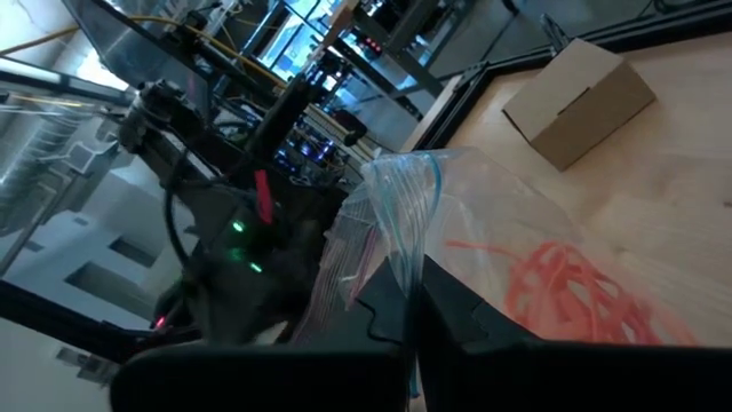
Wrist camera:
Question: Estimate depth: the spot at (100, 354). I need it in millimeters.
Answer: 558

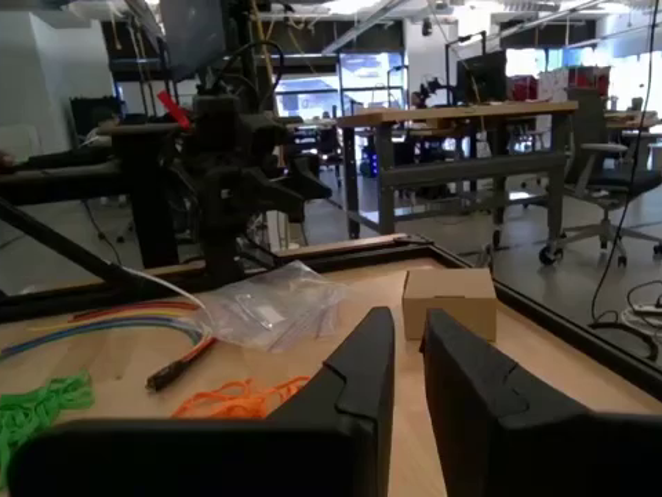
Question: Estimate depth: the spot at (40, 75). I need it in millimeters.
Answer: 5264

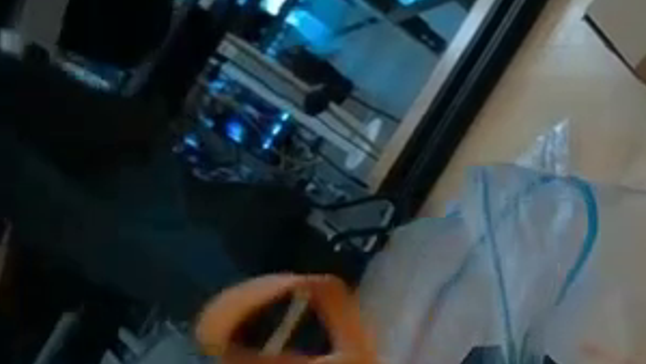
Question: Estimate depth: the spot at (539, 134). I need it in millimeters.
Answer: 515

